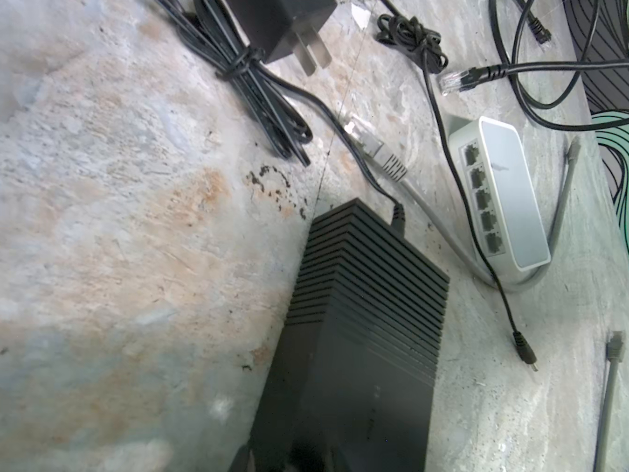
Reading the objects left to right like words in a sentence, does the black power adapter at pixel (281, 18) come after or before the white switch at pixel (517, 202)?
Before
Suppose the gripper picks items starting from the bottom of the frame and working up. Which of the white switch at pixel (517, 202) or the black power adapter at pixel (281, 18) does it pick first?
The white switch
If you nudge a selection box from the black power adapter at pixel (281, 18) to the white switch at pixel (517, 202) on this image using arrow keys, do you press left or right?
Right
